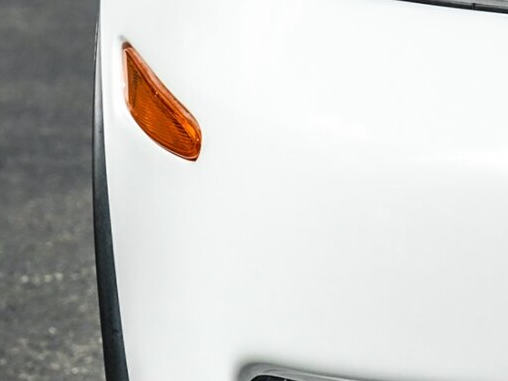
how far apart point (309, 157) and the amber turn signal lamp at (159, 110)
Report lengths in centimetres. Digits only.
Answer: 17.2
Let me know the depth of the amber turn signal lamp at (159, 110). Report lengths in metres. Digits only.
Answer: 1.992
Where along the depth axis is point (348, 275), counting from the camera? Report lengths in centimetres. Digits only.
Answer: 186.7
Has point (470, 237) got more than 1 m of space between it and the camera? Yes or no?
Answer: Yes.
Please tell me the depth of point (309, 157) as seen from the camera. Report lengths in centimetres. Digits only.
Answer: 187.5
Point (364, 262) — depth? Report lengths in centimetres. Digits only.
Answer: 186.3
